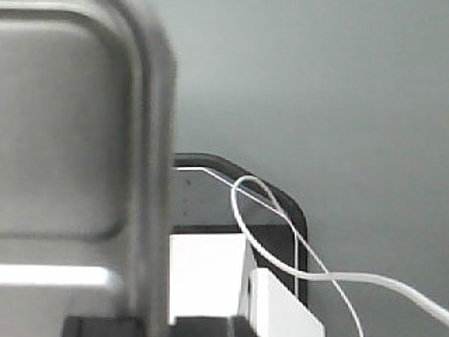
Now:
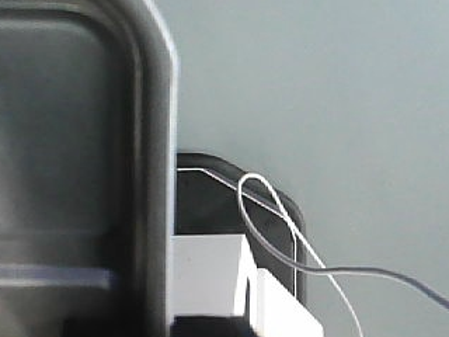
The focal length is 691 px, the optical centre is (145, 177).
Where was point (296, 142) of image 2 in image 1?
[299, 143]
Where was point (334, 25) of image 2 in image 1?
[337, 27]
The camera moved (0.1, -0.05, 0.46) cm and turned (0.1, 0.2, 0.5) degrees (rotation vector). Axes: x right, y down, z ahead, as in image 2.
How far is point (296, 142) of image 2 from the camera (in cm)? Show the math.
In image 1: (299, 143)
Lens distortion: small
Corrected for the turn = (299, 143) rotated by (-0.1, -0.2, -0.5) degrees = (296, 143)
Parallax in y = 143 - 142 = 1 px, too small to triangulate
Depth by eye ≈ 102.5 cm
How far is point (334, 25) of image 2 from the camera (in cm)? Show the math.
In image 1: (337, 27)
Lens distortion: small
Corrected for the turn = (337, 27) rotated by (-0.1, -0.2, -0.5) degrees = (333, 27)
Parallax in y = 27 - 25 = 2 px, too small to triangulate
Depth by eye ≈ 95.6 cm
